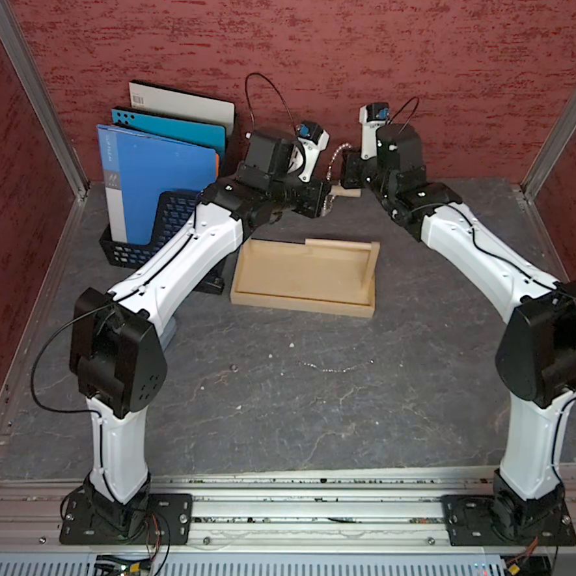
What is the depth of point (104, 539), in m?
0.731
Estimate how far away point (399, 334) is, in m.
0.967
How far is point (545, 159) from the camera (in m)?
1.172
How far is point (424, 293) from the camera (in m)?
1.032
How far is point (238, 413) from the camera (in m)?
0.866
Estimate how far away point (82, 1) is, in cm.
89.6
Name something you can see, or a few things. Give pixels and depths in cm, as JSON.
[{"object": "aluminium front rail", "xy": [252, 529], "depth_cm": 74.7}, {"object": "white grey folder", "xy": [144, 97], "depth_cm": 101.1}]
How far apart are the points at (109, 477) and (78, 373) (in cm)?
18.0
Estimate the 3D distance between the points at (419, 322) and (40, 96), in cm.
95.3
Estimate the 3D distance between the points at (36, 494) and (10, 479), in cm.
5.4
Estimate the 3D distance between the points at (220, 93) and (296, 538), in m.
0.859
